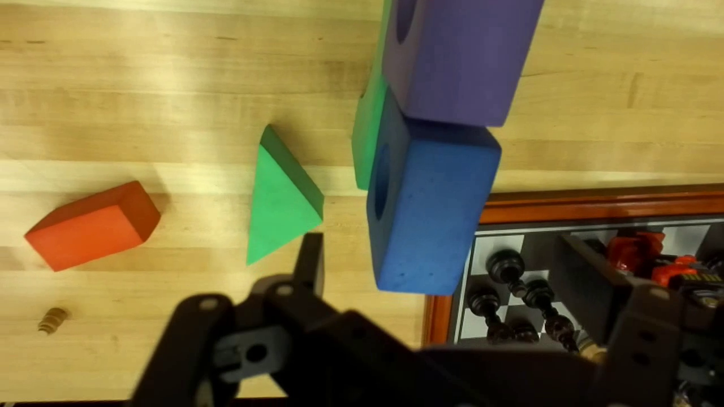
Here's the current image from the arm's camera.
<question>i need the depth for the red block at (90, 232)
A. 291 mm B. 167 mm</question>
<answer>A</answer>
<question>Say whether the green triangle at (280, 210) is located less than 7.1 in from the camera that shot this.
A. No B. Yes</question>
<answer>A</answer>
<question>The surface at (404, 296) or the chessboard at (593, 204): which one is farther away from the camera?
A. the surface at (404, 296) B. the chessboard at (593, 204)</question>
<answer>A</answer>
